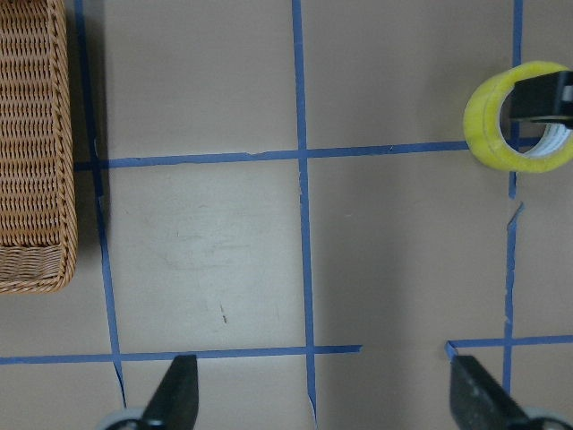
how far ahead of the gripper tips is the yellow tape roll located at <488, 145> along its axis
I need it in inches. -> 11 inches
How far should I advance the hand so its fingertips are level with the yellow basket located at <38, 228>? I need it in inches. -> 13 inches
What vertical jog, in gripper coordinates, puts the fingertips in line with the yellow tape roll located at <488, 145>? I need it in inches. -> Up 4 inches
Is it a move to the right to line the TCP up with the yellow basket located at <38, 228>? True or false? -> False
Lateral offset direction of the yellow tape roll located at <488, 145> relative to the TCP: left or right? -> Right
